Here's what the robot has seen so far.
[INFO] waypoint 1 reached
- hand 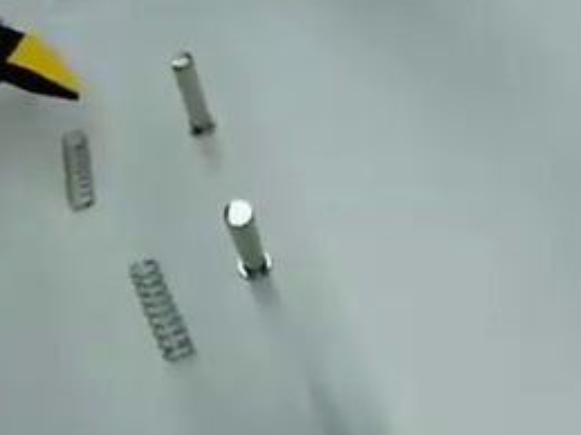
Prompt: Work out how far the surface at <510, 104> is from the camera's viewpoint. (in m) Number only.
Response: 0.284

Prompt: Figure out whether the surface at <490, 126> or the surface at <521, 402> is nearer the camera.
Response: surface at <521, 402>

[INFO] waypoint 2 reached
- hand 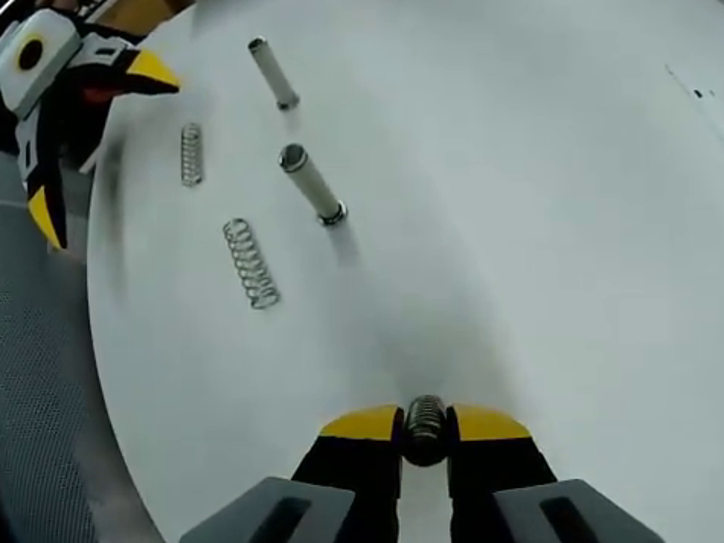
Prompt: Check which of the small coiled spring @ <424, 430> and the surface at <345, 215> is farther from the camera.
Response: surface at <345, 215>

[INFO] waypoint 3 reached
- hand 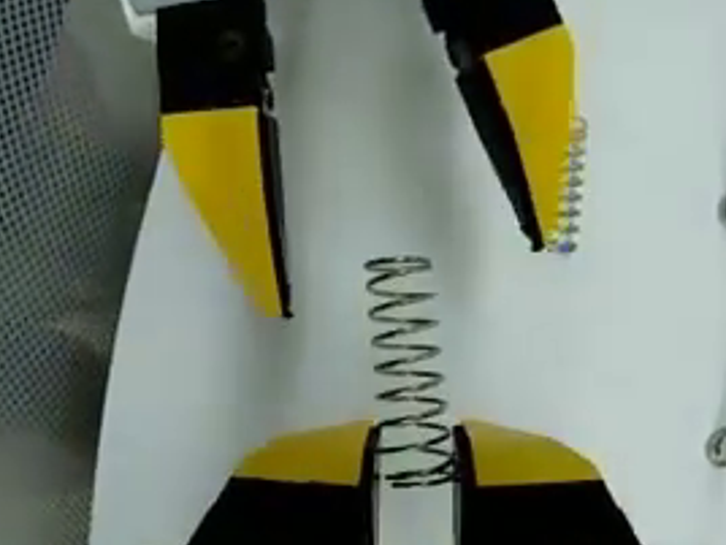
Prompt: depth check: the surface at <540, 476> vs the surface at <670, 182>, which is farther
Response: surface at <670, 182>

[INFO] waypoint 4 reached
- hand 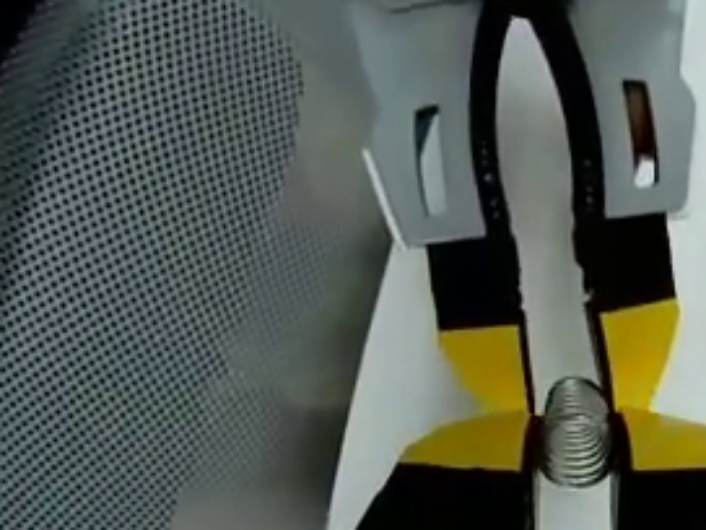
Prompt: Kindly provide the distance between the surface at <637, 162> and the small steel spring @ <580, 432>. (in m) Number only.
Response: 0.066

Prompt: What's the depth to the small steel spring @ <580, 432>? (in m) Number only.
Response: 0.109

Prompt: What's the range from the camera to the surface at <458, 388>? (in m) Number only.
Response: 0.232

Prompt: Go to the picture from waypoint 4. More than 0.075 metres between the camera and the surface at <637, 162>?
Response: yes

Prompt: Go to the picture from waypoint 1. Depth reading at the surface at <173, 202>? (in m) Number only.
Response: 0.258

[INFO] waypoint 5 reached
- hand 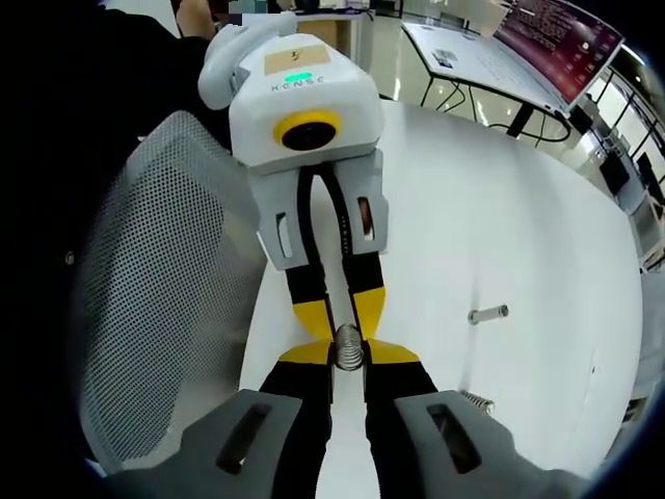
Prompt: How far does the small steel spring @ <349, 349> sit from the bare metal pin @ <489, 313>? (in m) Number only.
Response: 0.146

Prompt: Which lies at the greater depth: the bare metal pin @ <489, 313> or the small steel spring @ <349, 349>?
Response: bare metal pin

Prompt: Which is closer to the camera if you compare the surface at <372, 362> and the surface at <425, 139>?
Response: surface at <372, 362>

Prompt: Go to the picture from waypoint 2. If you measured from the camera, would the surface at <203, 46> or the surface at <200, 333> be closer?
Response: surface at <200, 333>

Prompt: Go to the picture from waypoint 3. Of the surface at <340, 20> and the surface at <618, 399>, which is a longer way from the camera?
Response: surface at <340, 20>

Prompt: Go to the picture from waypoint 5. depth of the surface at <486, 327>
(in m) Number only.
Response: 0.197

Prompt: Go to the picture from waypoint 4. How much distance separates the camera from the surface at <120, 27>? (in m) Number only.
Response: 0.177

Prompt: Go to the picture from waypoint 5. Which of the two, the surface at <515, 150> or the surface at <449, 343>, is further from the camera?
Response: surface at <515, 150>

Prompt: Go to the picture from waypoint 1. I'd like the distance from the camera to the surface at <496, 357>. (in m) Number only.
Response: 0.209

